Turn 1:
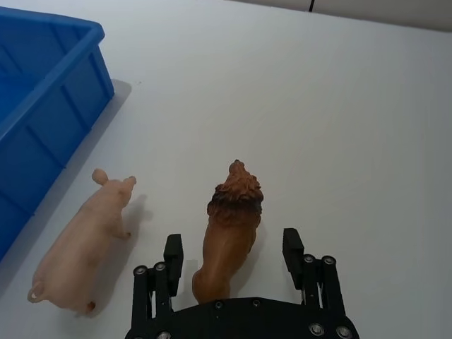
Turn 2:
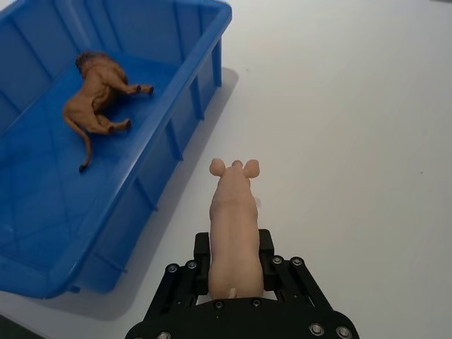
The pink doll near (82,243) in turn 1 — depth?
~6.3 in
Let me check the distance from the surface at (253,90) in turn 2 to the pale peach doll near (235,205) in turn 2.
~6.1 in
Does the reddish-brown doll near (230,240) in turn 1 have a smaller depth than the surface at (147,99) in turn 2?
yes
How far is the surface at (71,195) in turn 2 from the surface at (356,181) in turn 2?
~8.8 in
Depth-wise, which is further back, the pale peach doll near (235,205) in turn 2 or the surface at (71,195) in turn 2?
the surface at (71,195) in turn 2
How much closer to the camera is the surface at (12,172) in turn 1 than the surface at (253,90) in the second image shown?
3.4 in
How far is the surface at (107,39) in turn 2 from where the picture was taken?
~11.5 in
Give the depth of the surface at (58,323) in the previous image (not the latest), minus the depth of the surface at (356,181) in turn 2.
-1.7 in
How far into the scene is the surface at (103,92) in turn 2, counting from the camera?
~9.5 in
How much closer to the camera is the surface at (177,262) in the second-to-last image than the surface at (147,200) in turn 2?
1.5 in
